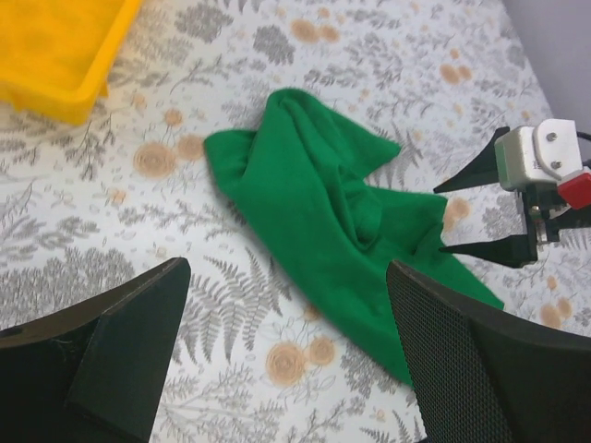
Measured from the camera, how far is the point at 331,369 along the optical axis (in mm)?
363

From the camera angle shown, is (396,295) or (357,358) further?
(357,358)

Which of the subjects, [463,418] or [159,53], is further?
[159,53]

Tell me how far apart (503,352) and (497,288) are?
1.592 ft

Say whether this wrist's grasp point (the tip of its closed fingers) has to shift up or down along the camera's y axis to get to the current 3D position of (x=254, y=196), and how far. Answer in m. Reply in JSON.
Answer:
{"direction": "up", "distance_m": 0.045}

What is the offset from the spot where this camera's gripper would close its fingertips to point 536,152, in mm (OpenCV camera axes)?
(167, -66, 89)

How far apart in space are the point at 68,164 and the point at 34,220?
58 millimetres

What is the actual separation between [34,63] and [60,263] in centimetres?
19.8

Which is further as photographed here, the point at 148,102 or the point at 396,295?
the point at 148,102

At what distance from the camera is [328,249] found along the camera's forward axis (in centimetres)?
33.6

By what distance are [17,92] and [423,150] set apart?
46.9 centimetres

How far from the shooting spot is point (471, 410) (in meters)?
0.080

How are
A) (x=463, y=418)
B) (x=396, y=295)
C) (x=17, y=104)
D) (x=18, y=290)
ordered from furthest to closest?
(x=17, y=104) → (x=18, y=290) → (x=396, y=295) → (x=463, y=418)

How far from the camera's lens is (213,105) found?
40.4cm

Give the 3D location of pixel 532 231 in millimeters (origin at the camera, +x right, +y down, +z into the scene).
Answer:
(193, 5, 284)

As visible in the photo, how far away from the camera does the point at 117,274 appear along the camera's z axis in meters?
0.316

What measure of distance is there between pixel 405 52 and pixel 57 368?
623mm

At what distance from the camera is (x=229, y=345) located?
0.334 m

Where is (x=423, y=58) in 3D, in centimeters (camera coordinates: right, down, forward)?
(21.7, -26.7, 57.7)

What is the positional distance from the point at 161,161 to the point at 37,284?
0.501 ft

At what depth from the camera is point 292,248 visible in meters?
0.344

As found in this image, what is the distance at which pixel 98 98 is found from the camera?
14.05 inches

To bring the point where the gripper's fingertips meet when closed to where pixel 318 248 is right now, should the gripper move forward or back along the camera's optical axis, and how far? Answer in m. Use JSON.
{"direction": "forward", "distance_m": 0.188}

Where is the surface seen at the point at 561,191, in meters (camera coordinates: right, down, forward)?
(0.176, -0.022, 0.231)

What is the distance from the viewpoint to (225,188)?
35.7 centimetres

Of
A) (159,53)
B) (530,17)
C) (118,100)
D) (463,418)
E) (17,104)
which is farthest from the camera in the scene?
(530,17)

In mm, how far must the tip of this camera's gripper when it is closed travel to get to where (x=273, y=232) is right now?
197
